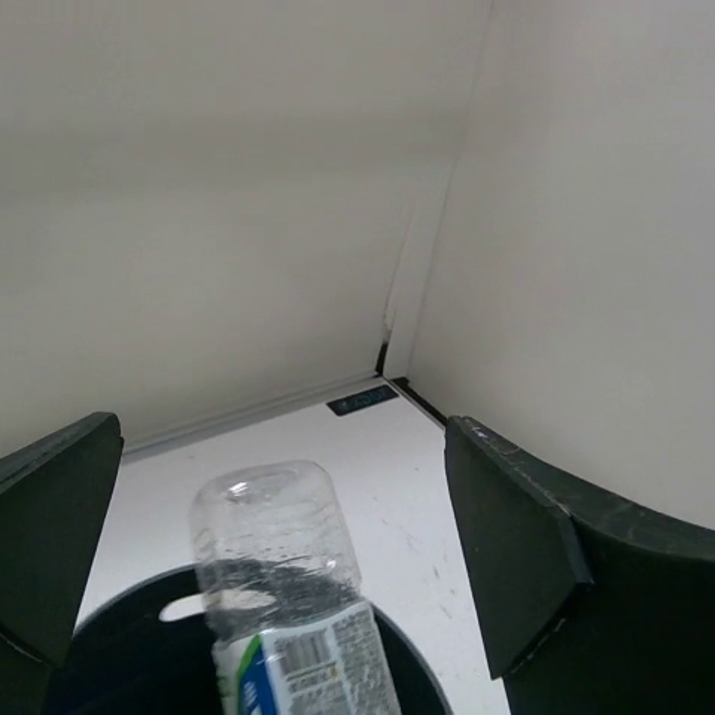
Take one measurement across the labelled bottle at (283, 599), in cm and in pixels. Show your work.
Actual size ≈ 7.0 cm
Opposite edges: (206, 615), (359, 584)
Size in pixels = √((359 − 206)² + (615 − 584)²) = 156 px
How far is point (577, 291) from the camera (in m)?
0.658
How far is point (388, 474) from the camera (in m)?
0.714
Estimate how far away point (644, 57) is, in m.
0.542
